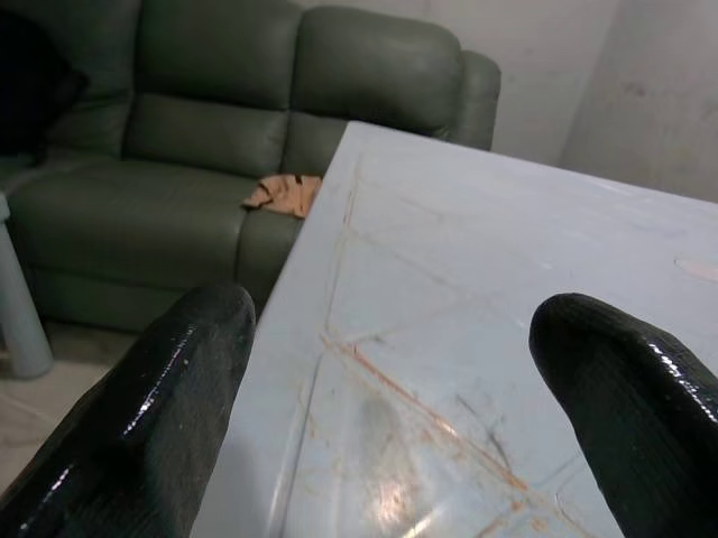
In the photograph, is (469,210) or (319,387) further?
(469,210)

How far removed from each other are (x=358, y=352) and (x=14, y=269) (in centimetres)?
92.7

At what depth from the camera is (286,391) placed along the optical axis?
197 mm

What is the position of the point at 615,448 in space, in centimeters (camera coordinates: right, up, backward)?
(4.2, -3.0, -7.4)

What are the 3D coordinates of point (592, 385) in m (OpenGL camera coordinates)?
(0.041, -0.021, -0.080)

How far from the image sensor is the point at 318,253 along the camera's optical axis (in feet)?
1.053

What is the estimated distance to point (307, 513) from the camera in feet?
0.493

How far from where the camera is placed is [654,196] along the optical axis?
0.725m

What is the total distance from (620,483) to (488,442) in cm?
12.9

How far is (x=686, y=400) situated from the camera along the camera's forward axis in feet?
0.202

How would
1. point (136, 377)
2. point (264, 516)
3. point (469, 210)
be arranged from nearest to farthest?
1. point (136, 377)
2. point (264, 516)
3. point (469, 210)

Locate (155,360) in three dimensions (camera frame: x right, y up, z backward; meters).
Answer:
(-0.031, -0.014, -0.067)

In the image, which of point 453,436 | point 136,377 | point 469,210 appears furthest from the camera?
point 469,210

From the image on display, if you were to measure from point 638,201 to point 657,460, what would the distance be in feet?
2.399

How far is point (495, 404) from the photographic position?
21.7cm

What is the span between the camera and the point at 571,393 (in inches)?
3.46

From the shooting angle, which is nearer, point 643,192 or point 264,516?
point 264,516

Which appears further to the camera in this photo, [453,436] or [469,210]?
[469,210]

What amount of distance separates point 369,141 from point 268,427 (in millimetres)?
541

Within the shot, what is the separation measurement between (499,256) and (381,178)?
0.186 m

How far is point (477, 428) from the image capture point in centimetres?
20.1

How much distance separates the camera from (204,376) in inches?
2.90
